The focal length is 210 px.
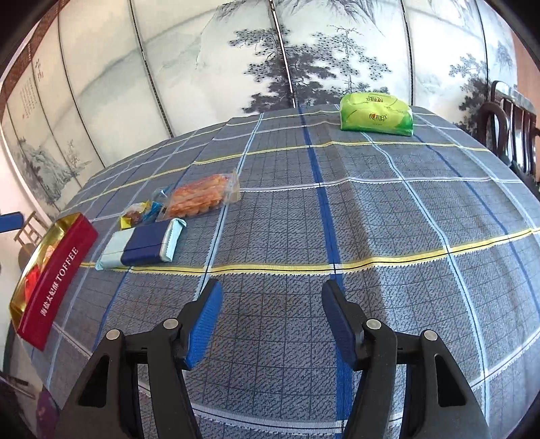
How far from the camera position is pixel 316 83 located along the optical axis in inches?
21.73

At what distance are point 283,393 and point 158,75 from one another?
2.920 feet

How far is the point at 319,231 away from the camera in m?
0.17

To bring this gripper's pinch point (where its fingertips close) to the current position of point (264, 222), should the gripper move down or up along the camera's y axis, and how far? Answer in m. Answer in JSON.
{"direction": "up", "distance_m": 0.043}

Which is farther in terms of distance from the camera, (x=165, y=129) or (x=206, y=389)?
(x=165, y=129)

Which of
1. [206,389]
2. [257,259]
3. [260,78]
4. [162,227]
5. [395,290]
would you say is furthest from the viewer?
[260,78]

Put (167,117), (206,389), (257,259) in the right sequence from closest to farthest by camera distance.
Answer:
1. (206,389)
2. (257,259)
3. (167,117)

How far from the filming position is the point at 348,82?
54.1 cm

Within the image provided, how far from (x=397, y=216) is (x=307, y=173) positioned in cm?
11.8

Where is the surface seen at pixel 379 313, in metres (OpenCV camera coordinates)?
(0.068, 0.053, 0.110)

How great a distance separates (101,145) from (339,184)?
3.608 feet

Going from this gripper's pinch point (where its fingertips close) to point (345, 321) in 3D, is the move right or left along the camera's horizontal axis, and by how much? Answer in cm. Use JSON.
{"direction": "right", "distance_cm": 2.9}

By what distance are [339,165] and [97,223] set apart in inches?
16.50

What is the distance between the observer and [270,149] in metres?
0.31

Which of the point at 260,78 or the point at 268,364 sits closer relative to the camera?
the point at 268,364

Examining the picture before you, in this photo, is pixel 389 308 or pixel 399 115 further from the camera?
pixel 399 115

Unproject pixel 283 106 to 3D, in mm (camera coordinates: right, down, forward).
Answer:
(43, -416, 618)

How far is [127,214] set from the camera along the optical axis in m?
0.23

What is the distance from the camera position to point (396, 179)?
201mm

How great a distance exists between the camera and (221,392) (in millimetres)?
94

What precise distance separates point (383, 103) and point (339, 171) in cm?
19.9

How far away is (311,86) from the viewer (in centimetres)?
56.0

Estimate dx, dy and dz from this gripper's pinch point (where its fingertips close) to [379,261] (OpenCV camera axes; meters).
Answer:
(0.078, -0.013, 0.007)

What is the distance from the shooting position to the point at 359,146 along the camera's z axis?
269 mm

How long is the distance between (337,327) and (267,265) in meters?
0.08

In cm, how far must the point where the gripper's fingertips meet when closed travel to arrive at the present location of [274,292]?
1.3

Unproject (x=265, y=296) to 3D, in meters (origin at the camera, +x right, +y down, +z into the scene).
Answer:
(-0.004, 0.047, 0.139)
